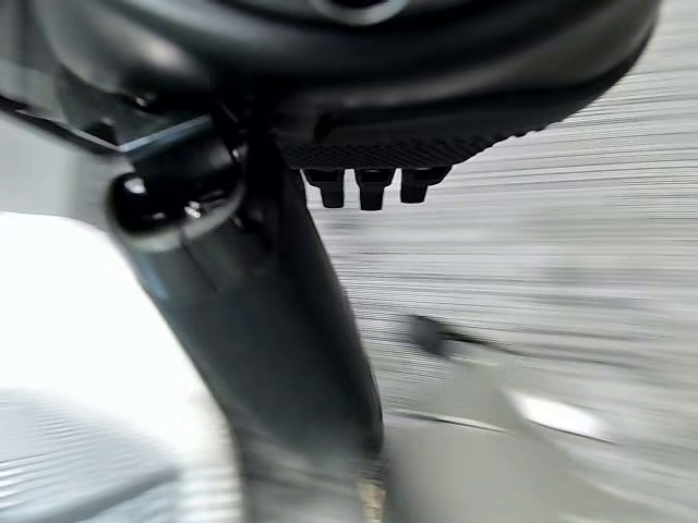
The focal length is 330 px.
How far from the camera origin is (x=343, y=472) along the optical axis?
10.3 centimetres

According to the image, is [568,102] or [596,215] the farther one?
[596,215]

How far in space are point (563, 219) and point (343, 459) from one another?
0.605 m

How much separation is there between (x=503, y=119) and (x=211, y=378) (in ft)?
0.253

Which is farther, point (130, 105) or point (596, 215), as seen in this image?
point (596, 215)

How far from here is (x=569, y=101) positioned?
61mm

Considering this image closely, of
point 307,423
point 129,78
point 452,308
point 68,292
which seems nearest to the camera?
point 129,78

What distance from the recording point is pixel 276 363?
0.222 feet

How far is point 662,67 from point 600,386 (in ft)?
1.751

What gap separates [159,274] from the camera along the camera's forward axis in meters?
0.053

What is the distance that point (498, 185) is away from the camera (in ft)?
2.002

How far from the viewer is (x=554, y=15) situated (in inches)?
1.96

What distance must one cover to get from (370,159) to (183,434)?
0.377m

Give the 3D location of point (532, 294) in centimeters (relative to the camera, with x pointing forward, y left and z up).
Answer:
(55.7, -31.3, -3.8)

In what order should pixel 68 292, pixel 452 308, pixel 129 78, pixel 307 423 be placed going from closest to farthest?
pixel 129 78 < pixel 307 423 < pixel 68 292 < pixel 452 308

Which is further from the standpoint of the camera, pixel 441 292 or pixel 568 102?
pixel 441 292

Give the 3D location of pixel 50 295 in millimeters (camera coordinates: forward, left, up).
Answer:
(506, 457, -37)

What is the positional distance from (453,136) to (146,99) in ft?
0.179

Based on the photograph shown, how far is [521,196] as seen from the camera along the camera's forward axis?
591mm

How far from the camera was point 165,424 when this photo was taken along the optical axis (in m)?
0.360

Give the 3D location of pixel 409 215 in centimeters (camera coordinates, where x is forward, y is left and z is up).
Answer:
(67.4, -12.7, 11.7)

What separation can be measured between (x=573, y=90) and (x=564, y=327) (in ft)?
1.899

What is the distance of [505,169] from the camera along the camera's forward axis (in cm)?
61.1
